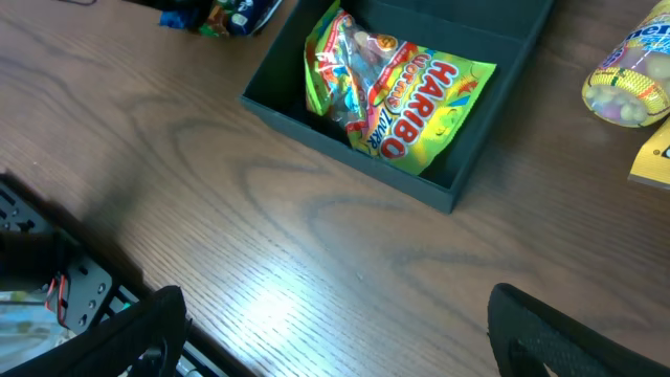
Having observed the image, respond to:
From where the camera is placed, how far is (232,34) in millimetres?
403

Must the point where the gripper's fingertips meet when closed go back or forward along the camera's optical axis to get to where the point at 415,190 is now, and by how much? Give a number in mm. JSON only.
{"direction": "forward", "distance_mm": 174}

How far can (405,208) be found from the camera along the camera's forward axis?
312 mm

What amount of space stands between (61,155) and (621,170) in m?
0.63

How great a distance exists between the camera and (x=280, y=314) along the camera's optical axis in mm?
322

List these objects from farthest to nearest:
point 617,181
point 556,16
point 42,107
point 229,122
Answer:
point 42,107
point 229,122
point 556,16
point 617,181

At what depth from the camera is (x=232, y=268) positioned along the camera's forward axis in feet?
1.14

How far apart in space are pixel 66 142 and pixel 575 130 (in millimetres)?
600

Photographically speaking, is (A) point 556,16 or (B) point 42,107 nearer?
(A) point 556,16

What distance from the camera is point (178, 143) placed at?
40.6cm

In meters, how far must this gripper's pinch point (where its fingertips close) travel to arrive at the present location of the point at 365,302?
0.22

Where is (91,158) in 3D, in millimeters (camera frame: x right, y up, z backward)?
(-316, 37, -442)

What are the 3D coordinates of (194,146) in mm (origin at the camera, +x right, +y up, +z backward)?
(-162, 48, -398)

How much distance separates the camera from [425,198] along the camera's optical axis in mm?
279

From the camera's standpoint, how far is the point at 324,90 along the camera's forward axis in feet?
1.07

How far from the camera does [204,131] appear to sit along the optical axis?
0.40 m

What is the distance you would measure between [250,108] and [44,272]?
11.37 inches

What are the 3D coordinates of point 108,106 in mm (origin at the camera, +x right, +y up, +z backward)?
(-303, 109, -456)

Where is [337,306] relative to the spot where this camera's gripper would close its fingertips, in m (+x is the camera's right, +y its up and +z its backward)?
(0.005, -0.074, -0.214)

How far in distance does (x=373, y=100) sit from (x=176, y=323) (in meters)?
0.26

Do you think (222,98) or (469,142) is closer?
(469,142)

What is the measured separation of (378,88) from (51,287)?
0.40m

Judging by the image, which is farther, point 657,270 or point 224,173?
point 224,173

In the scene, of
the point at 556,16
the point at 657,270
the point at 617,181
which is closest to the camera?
the point at 657,270

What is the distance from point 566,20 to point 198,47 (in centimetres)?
40.8

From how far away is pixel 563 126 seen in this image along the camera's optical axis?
29.0 centimetres

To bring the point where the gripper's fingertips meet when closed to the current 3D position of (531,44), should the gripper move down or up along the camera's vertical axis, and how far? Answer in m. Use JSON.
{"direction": "up", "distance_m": 0.139}
